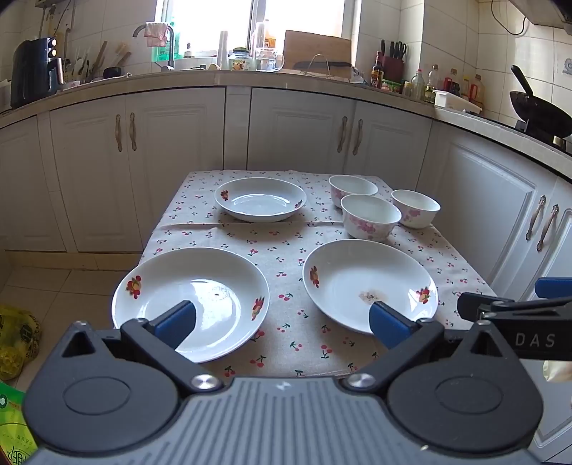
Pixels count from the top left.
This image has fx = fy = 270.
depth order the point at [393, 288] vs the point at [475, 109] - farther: The point at [475, 109].
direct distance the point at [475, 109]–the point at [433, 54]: 384 millimetres.
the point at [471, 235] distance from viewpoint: 791 millimetres.
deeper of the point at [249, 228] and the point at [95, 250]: The point at [95, 250].
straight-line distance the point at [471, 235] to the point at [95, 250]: 1598 millimetres.
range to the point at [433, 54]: 965 millimetres.
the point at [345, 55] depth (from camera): 1122 millimetres.
